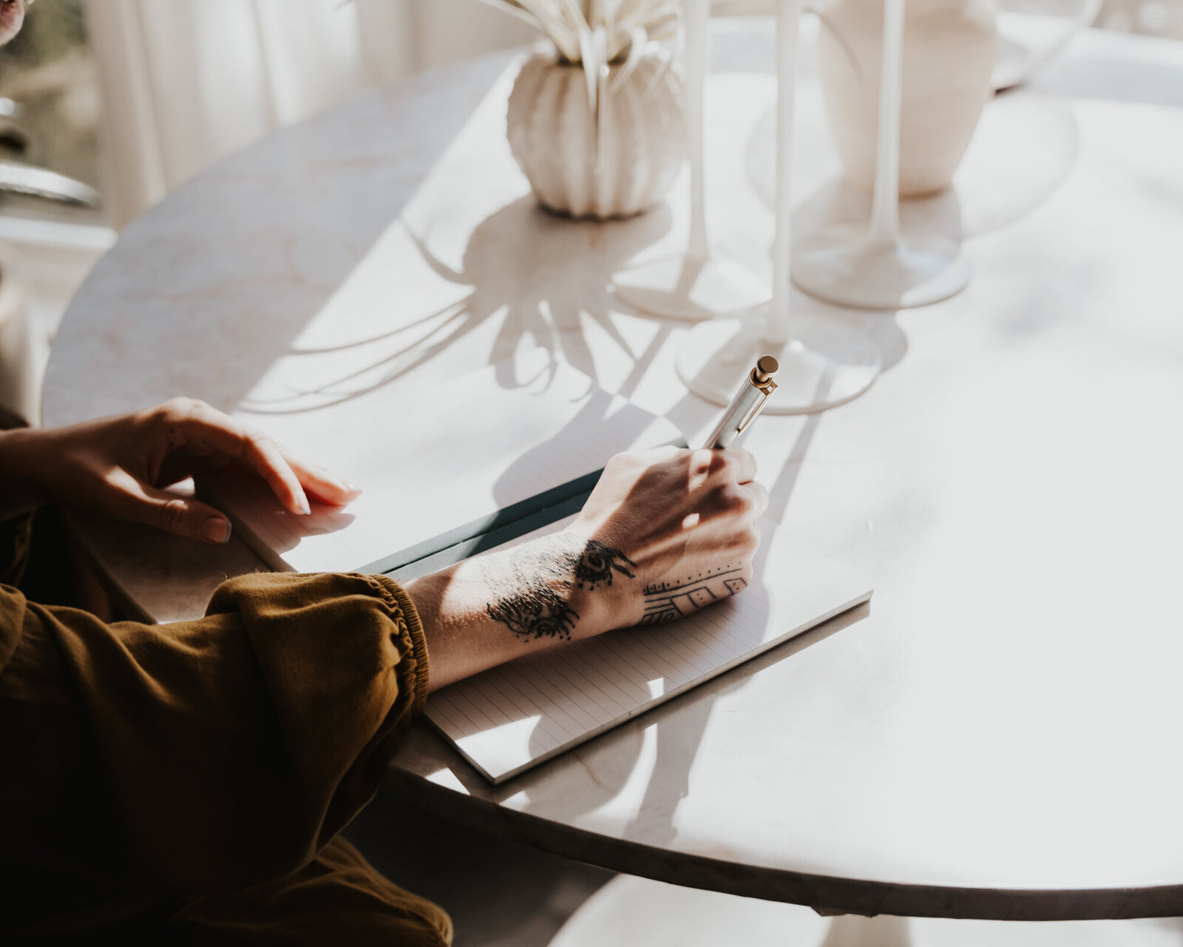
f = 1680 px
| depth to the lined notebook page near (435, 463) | 95.6 cm. |
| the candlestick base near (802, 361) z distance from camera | 106.0 cm. |
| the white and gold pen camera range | 88.0 cm. |
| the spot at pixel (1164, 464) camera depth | 96.0 cm. |
